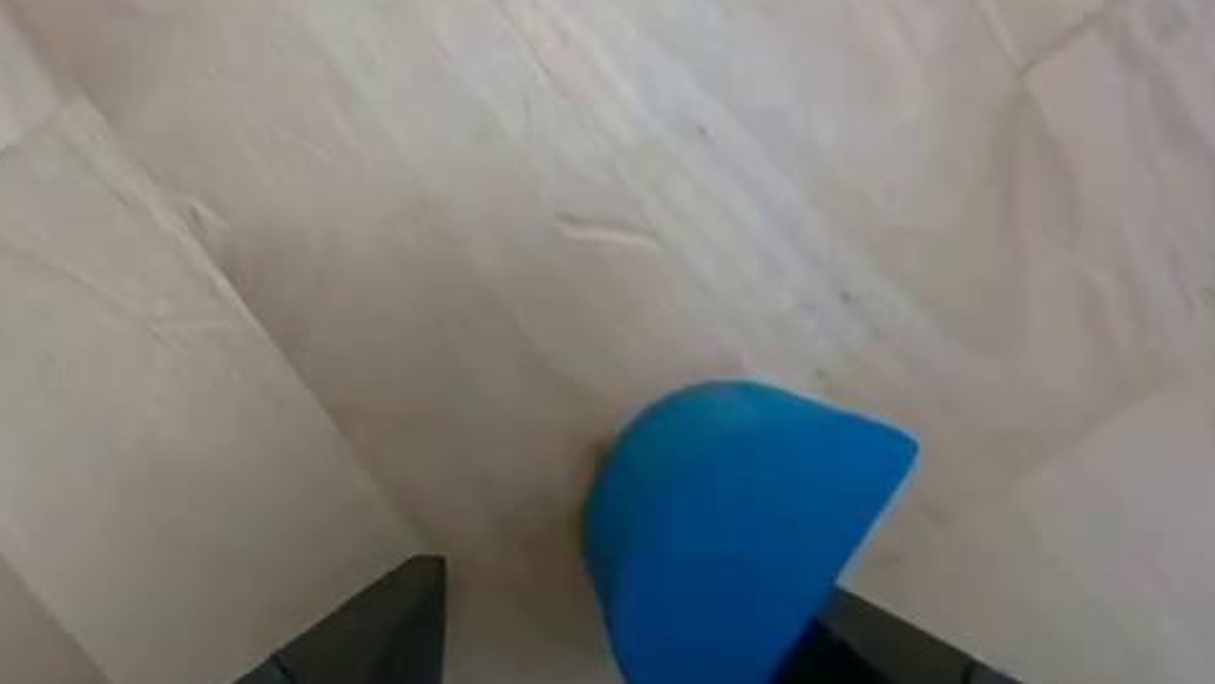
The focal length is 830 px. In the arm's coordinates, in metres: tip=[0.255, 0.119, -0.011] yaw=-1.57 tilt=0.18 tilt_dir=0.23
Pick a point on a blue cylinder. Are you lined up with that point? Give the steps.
Blue cylinder: at (733, 555)
Where the gripper would land: (599, 588)
Gap right in the image ≈ 0.011 m
Gap up in the image ≈ 0.012 m
Image right, in the arm's axes = (cos(yaw), sin(yaw)) = (cos(-1.57), sin(-1.57)) = (0.001, -1.000)
Image up, in the arm's axes = (-sin(yaw), cos(yaw)) = (1.000, 0.001)
Move = gap right × image right + gap up × image up = 0.011 × (0.001, -1.000) + 0.012 × (1.000, 0.001) = (0.012, -0.011) m
New position = tip + move = (0.255, 0.119) + (0.012, -0.011) = (0.267, 0.108) m
Length of the move = √(0.012² + (-0.011)²) = 0.016 m
Lined up (within 0.02 m)? 0.016 < 0.02, so yes
